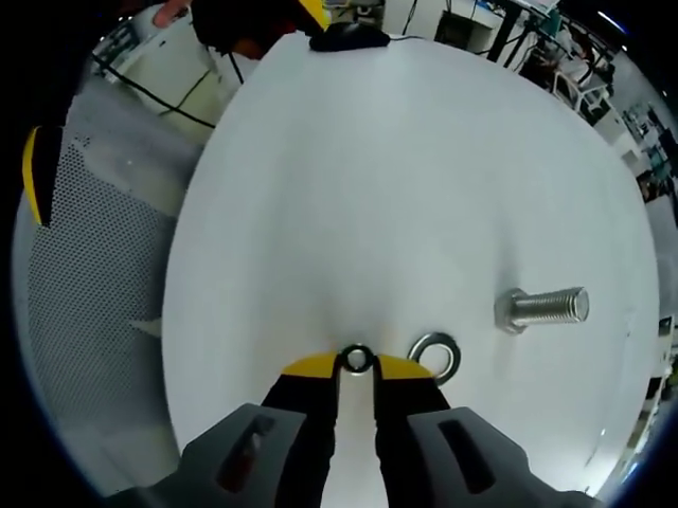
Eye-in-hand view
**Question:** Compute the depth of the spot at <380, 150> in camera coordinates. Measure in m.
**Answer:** 0.153m

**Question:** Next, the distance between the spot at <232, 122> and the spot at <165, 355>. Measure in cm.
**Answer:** 20.9cm

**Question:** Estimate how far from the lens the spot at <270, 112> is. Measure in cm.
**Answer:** 16.4cm

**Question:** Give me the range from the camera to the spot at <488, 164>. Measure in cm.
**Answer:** 15.4cm

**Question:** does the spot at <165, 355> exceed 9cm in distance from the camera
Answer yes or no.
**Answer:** Yes

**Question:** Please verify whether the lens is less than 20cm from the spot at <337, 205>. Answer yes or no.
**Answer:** Yes

